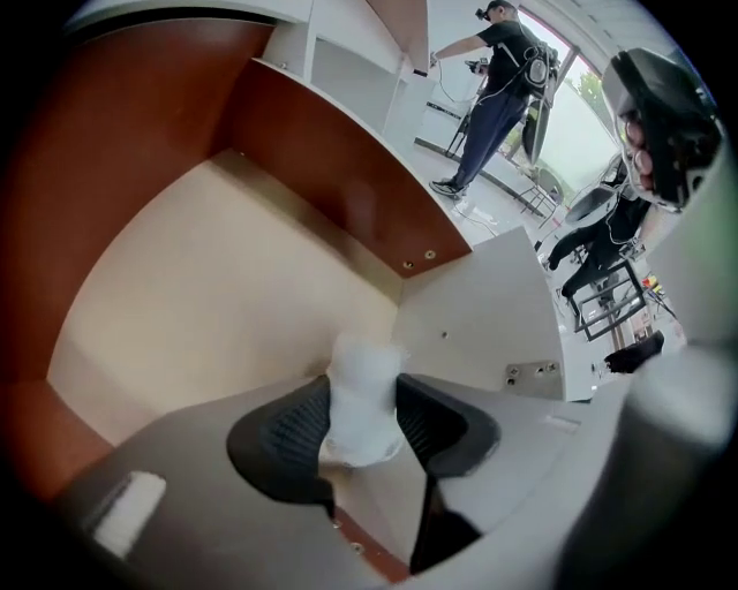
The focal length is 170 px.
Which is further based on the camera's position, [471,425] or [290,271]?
[290,271]

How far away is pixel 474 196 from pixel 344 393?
6.741 feet

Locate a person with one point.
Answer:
(497, 93)

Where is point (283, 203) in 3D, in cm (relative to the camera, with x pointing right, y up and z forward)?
(-7.8, 8.4, 14.6)

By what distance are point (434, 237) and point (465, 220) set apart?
1.288 metres

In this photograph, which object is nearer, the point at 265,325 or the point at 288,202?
the point at 265,325

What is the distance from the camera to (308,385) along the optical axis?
9.3 cm

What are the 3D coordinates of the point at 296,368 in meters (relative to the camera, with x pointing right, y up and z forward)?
(-0.055, -0.062, 0.128)

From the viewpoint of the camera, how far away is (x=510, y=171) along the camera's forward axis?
1.954 m

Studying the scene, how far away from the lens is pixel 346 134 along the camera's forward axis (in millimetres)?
105

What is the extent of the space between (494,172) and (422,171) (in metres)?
1.635

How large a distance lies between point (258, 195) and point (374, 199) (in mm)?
107

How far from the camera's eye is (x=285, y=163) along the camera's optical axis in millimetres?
131

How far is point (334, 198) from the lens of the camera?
154 mm

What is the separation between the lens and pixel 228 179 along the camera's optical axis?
117mm

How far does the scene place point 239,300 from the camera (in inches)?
4.44

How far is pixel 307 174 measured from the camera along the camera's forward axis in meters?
0.138

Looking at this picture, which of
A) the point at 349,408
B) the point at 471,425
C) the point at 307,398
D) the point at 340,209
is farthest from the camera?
the point at 340,209
